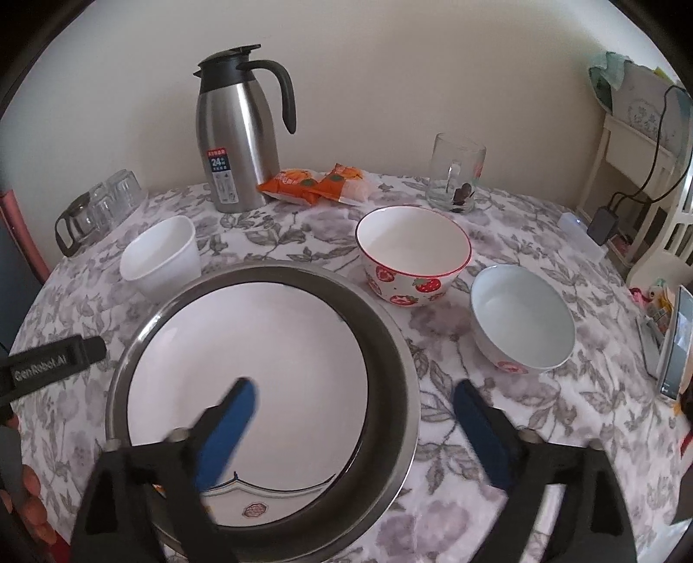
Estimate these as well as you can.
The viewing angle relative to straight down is 44°.
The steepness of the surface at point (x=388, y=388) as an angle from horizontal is 12°.
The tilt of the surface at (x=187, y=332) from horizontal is 42°.
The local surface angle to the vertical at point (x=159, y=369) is 45°.
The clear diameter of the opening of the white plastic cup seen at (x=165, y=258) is 10.7 cm.
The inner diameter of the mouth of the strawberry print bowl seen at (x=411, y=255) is 10.9 cm.
